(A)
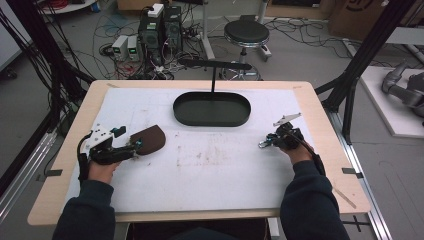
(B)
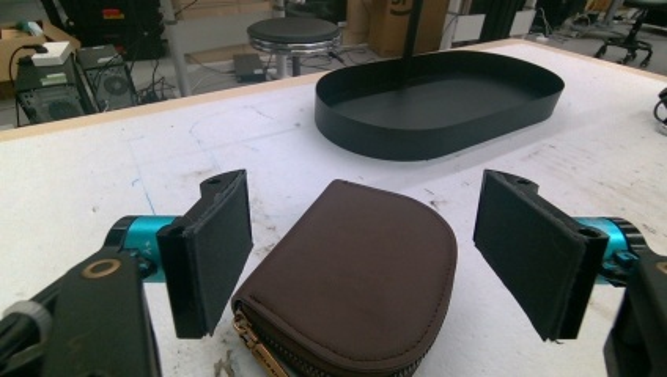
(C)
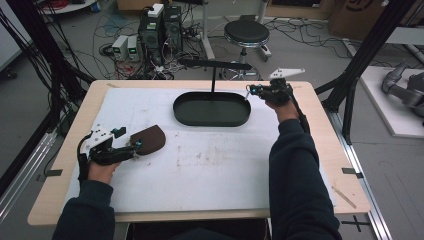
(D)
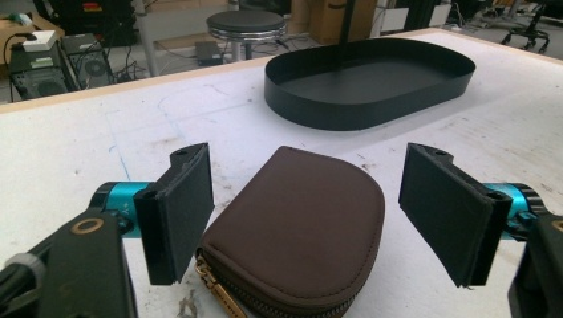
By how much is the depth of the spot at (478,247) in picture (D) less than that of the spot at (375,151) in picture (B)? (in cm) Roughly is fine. 22 centimetres
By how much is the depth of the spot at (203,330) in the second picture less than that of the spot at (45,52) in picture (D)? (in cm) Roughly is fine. 113 centimetres
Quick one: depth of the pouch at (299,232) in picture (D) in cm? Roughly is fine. 15 centimetres
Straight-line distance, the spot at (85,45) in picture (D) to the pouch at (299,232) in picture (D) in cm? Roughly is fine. 164 centimetres
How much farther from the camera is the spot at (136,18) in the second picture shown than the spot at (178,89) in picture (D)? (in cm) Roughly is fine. 181 centimetres
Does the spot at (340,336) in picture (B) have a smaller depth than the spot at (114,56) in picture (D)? Yep
